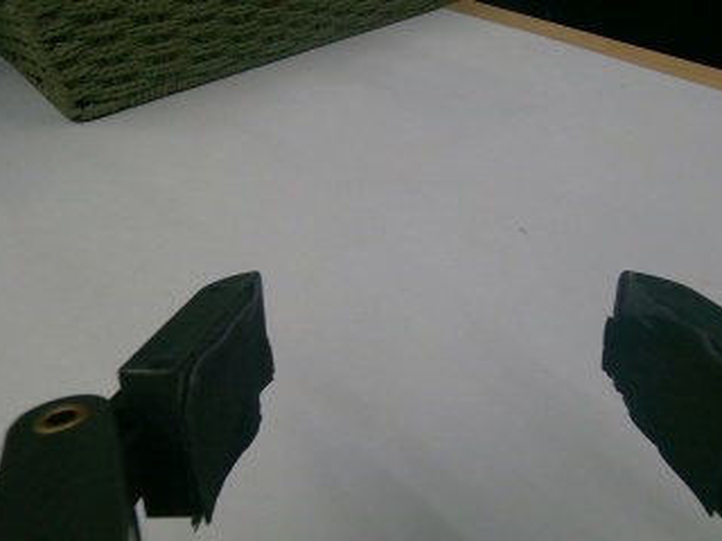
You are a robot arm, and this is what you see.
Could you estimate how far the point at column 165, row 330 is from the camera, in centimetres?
7.6 cm.
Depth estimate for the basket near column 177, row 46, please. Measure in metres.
0.319 m.
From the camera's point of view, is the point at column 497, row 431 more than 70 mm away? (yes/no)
Yes.
